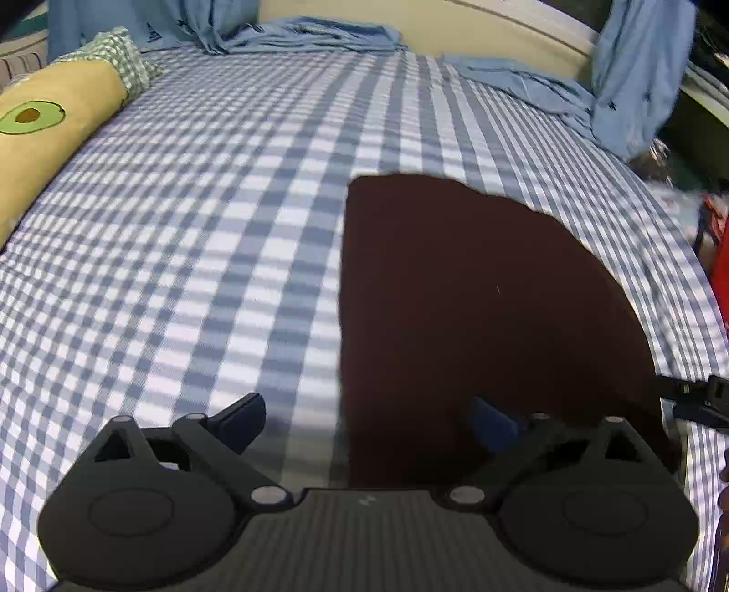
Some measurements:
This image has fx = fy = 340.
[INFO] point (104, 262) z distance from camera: 10.9 in.
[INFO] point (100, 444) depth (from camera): 2.7 in.
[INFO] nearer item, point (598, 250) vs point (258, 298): Point (258, 298).
